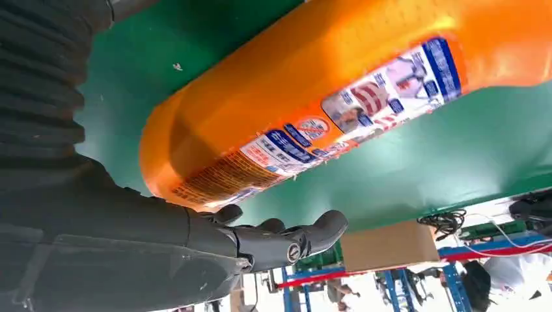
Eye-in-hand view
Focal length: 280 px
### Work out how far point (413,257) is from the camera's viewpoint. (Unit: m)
0.740

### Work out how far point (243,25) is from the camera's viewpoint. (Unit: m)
0.145

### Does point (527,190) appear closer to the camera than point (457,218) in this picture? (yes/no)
Yes.

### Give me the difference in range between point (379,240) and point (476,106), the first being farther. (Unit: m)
0.547

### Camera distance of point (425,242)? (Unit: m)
0.752

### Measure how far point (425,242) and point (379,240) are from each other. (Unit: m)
0.118

